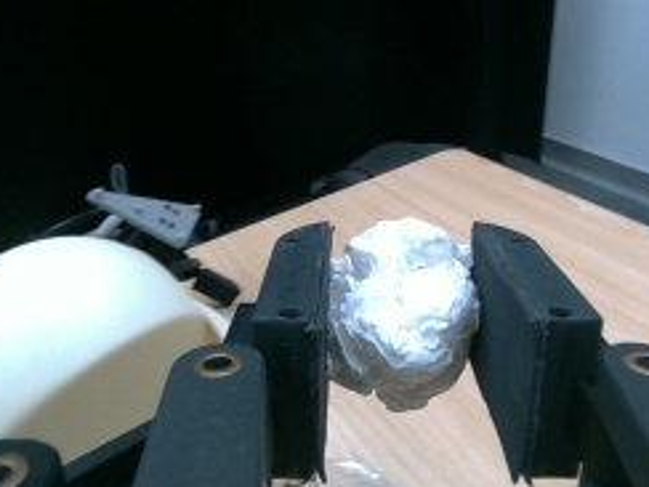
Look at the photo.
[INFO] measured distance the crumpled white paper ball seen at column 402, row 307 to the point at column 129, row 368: 15 centimetres
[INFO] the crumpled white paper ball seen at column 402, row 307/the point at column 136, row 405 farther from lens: the point at column 136, row 405
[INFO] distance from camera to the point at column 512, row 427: 8 centimetres
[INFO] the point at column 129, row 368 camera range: 21 centimetres
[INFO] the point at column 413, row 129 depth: 160 centimetres
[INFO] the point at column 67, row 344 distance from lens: 20 centimetres
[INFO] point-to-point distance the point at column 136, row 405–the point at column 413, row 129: 147 centimetres
